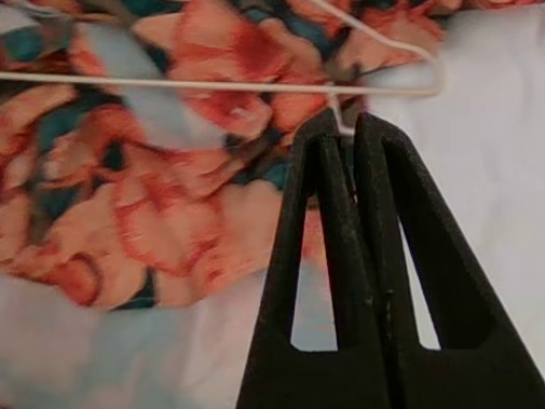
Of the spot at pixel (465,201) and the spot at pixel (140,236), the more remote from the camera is the spot at pixel (140,236).
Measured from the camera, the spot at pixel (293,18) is 16.4 inches away.
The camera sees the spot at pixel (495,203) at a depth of 15.6 inches.
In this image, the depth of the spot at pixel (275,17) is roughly 16.5 inches.
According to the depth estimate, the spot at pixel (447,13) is 15.2 inches from the camera.
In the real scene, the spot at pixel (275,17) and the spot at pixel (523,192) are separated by 7.1 inches, point to point.
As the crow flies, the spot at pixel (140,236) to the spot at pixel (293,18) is 6.9 inches.
